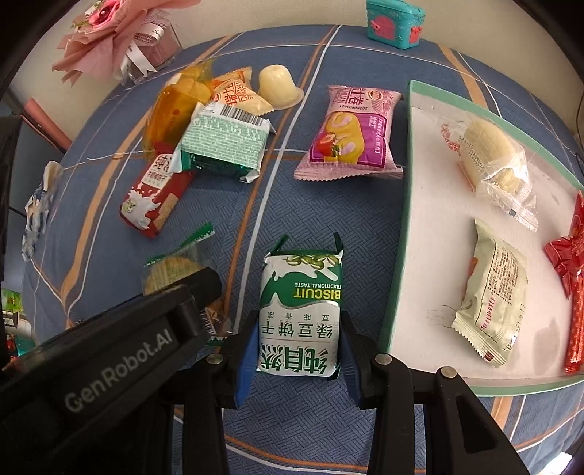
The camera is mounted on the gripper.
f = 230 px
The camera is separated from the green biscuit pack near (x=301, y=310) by ten centimetres.
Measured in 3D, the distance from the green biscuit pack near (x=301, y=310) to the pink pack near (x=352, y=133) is ten centimetres.
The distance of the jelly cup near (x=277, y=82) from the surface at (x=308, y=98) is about four centimetres.
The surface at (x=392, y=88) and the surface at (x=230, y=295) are twenty-four centimetres apart.
